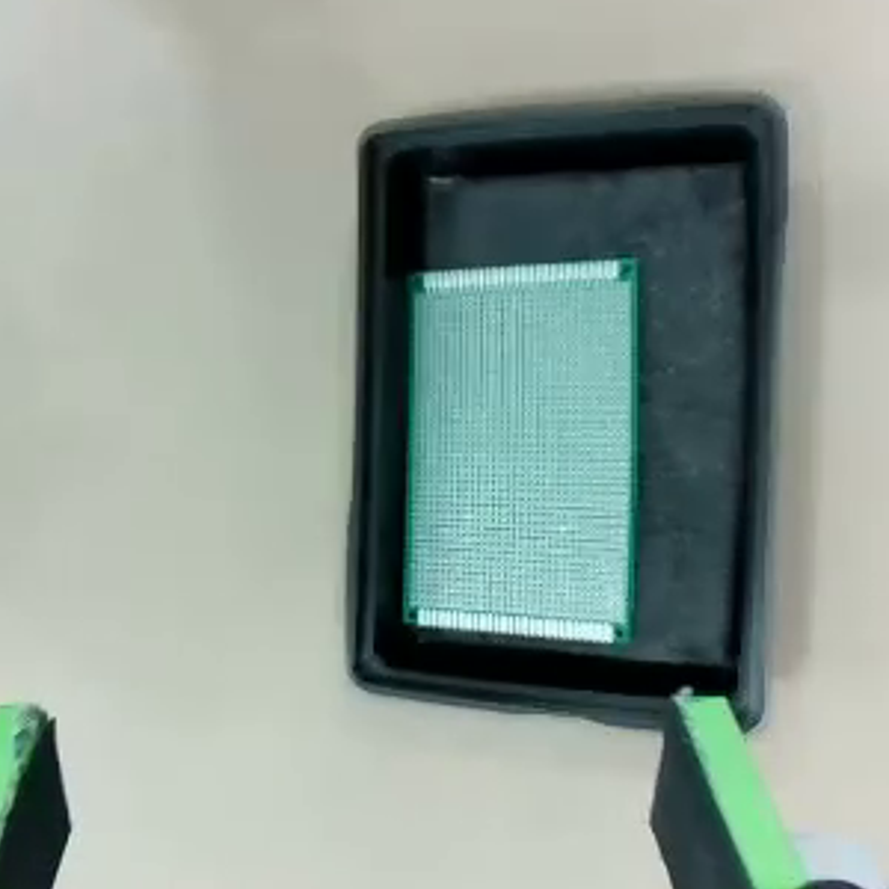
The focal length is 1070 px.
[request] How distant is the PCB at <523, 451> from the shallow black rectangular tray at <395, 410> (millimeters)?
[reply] Looks like 45 mm.
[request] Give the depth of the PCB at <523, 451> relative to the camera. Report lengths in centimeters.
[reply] I'd say 34.4 cm.
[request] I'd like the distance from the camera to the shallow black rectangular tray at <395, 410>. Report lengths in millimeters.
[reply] Somewhere near 355 mm.
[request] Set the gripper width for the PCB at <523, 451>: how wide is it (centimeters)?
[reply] Looks like 7.7 cm.
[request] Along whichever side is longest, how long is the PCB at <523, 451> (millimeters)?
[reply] Around 123 mm long.
